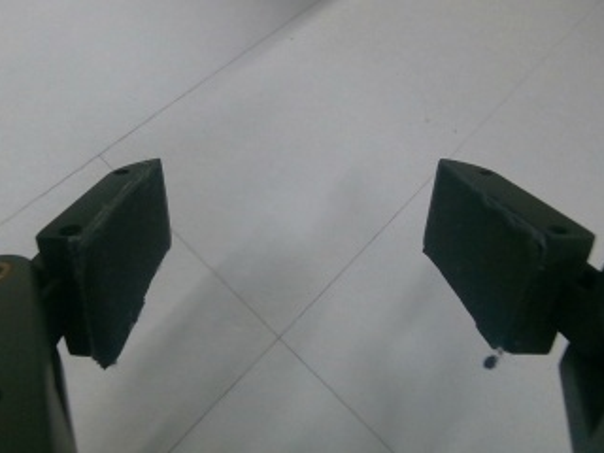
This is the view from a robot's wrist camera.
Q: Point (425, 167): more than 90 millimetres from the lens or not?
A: Yes.
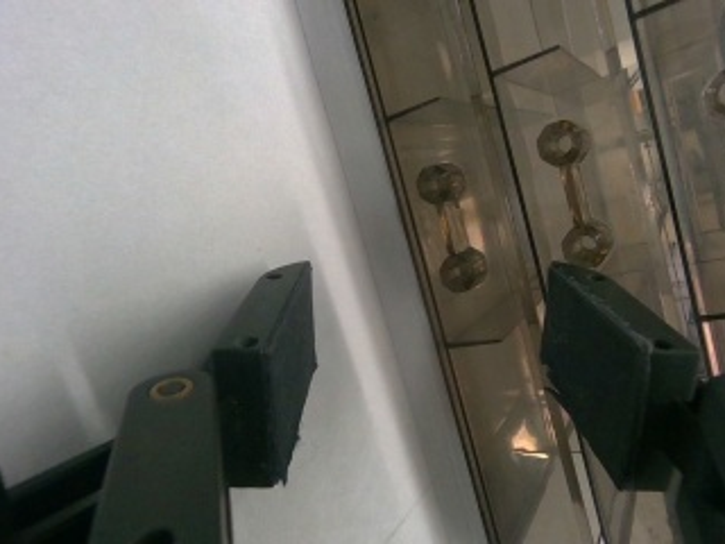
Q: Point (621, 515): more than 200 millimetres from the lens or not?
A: No.
